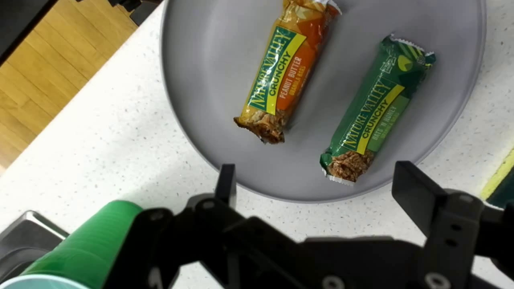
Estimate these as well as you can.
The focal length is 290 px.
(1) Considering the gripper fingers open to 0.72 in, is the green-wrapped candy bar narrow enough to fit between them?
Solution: no
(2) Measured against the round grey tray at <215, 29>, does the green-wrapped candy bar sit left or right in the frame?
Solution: right
